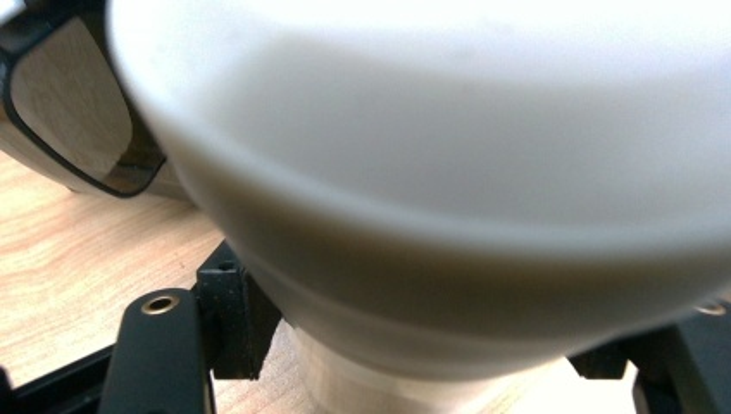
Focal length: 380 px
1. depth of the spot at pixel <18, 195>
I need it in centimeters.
15.7 cm
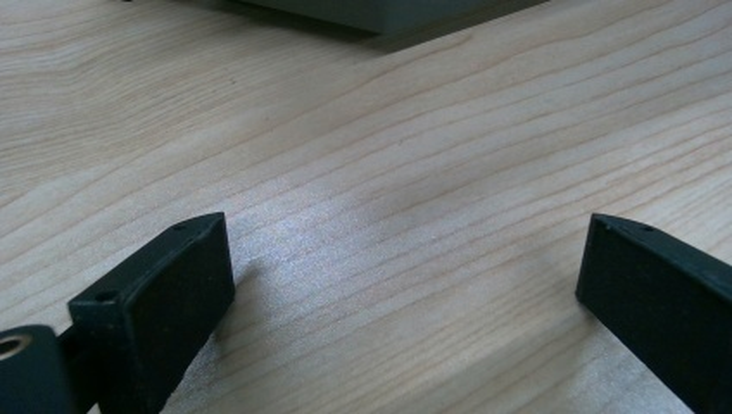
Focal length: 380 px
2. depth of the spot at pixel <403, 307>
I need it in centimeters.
12.5 cm
